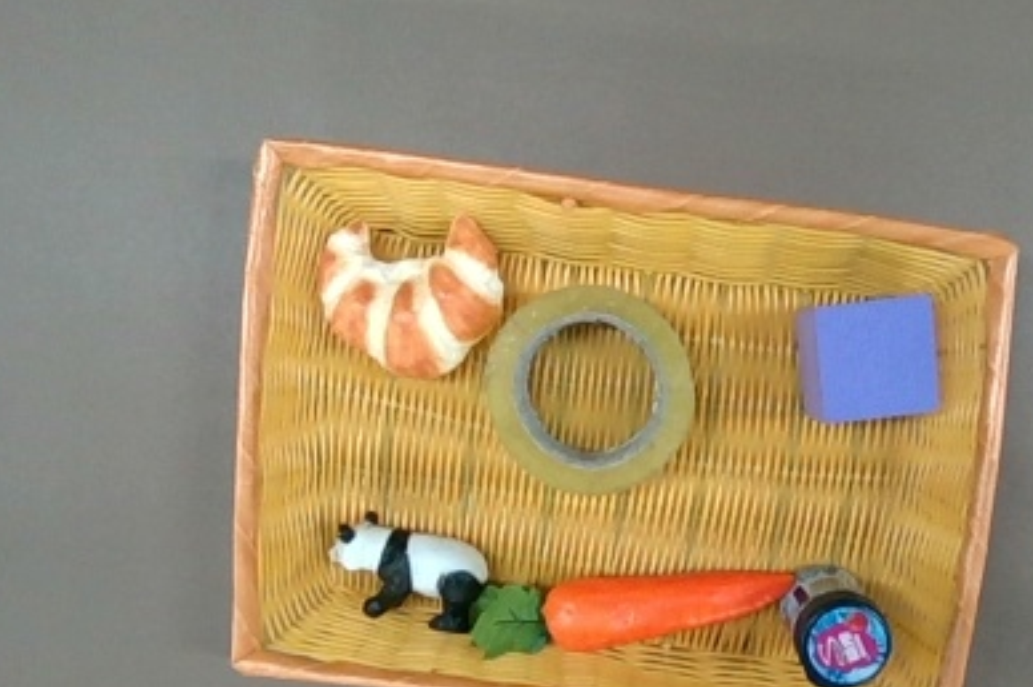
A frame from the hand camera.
Operator: If I add a logo on one half, which half makes it overlap the part of the basket at [773, 488], right or left?
Robot: right
Operator: If something struck the basket at [773, 488] on its left as seen in the photo, would the basket at [773, 488] move toward the edge or the middle of the frame?
Robot: the edge
Operator: Suppose the length of the tape minus the length of the basket at [773, 488] came out below zero. Must something have gone wrong?
Robot: no
